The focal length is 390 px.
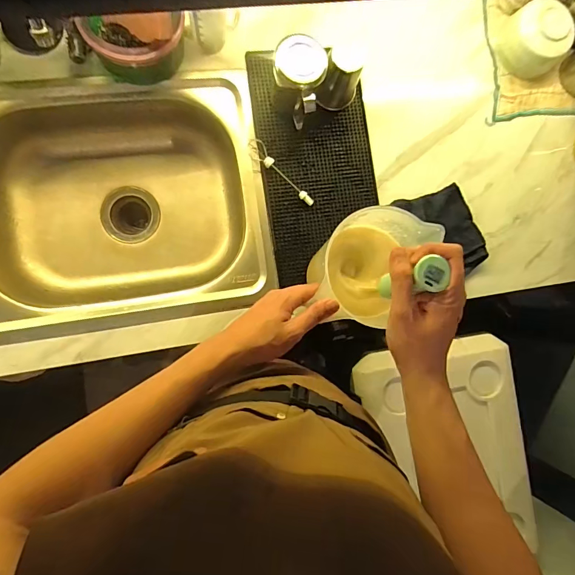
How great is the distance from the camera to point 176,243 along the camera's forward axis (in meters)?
0.77

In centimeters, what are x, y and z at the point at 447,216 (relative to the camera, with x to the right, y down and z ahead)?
(28.3, -12.5, 68.7)

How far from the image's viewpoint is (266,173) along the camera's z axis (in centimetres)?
65.2

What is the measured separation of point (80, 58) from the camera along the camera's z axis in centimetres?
57.5

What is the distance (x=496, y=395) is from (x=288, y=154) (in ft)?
1.95

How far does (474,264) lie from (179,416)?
562mm

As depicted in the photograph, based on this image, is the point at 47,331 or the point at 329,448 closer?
the point at 329,448

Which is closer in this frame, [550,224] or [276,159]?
[276,159]

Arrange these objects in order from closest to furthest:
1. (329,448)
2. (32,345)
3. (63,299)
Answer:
(329,448)
(32,345)
(63,299)

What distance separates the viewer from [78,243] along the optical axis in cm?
72.5

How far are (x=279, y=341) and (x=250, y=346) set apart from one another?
3.2cm

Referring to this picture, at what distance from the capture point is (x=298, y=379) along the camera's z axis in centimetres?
42.0

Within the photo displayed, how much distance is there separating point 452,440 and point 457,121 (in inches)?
22.66

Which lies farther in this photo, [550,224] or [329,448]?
[550,224]

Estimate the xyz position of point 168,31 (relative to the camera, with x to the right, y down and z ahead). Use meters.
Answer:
(-0.165, -0.355, 0.538)

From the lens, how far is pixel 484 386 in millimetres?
737

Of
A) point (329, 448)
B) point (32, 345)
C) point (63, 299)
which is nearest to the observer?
point (329, 448)

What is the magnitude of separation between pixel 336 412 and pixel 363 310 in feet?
0.65

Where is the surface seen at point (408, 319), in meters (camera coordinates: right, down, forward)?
(0.118, 0.032, 0.377)

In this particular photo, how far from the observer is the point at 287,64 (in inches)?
22.14

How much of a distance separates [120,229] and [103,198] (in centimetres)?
6.5

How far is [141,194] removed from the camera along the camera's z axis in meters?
0.75

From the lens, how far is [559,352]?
3.116 ft
